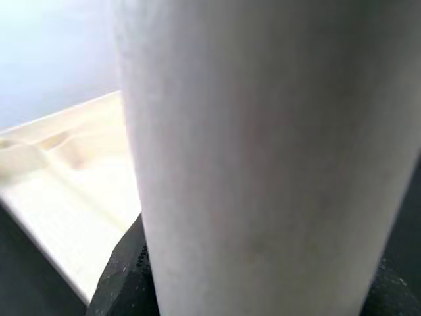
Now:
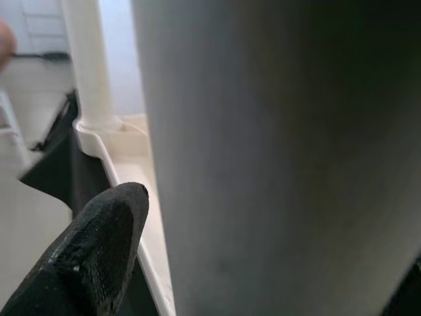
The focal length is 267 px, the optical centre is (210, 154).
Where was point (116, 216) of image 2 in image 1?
on the gripper
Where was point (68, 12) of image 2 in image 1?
out of view
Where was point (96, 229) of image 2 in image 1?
on the gripper
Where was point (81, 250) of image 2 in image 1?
on the gripper
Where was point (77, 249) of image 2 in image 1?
on the gripper
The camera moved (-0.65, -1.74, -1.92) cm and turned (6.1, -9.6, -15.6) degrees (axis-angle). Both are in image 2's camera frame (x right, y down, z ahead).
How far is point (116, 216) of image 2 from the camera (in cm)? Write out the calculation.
In image 1: it moves with the camera, so can't triangulate
Depth by eye ≈ 6.7 cm
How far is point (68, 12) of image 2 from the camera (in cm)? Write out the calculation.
In image 1: out of view, so can't triangulate
Depth by eye ≈ 29.7 cm
